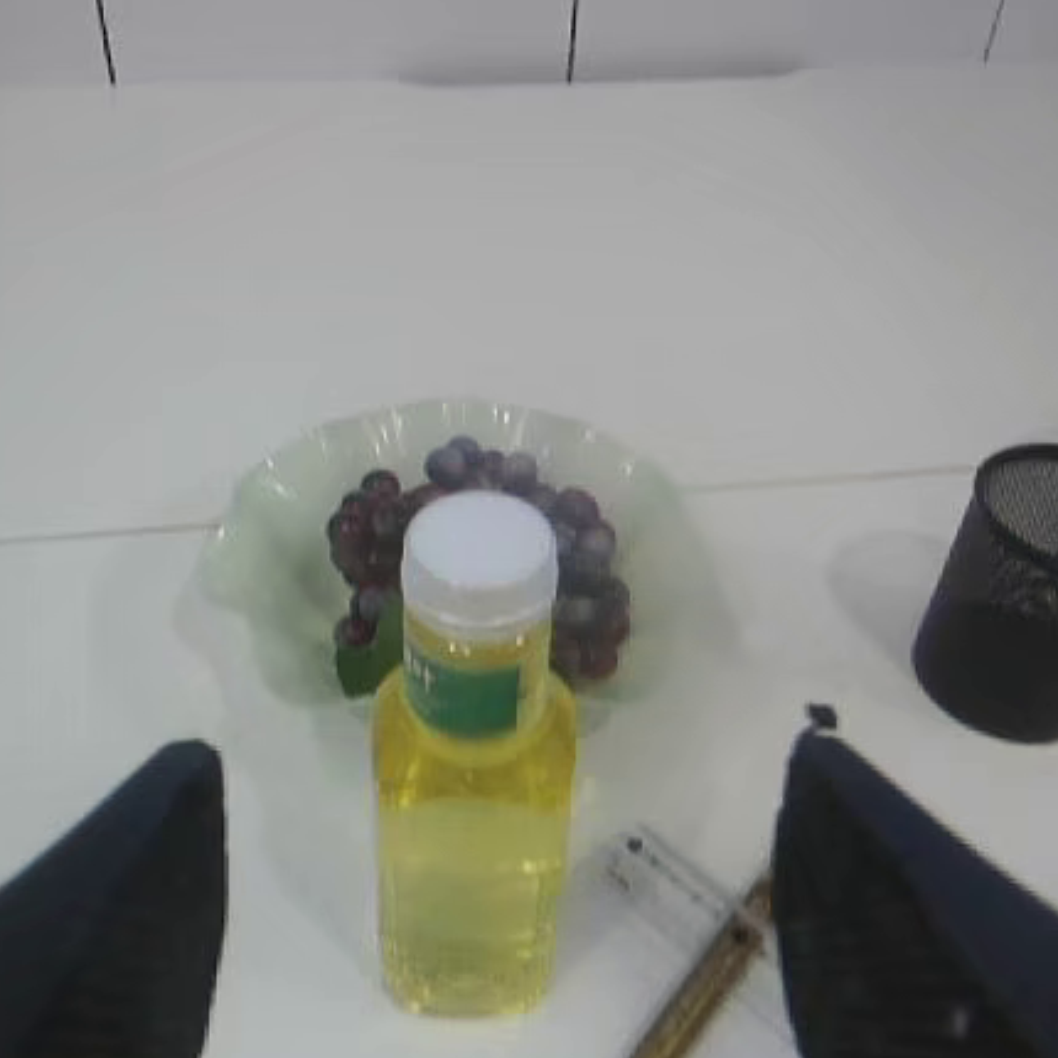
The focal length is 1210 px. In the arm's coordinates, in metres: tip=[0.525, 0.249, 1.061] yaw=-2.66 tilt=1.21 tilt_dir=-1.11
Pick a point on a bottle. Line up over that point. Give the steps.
Bottle: at (473, 766)
Spot straight below the gripper: below the image
Error right in the image ≈ 0.005 m
Error up in the image ≈ 0.133 m
Image right, in the arm's axes = (cos(yaw), sin(yaw)) = (cos(-2.66), sin(-2.66)) = (-0.886, -0.463)
Image up, in the arm's axes = (-sin(yaw), cos(yaw)) = (0.463, -0.886)
Move = error right × image right + error up × image up = 0.005 × (-0.886, -0.463) + 0.133 × (0.463, -0.886) = (0.057, -0.120) m
Goal = tip + move = (0.525, 0.249) + (0.057, -0.120) = (0.582, 0.129) m
Length of the move = √(0.057² + (-0.120)²) = 0.133 m
Lined up before the move (within 0.02 m)? 0.133 ≥ 0.02, so no
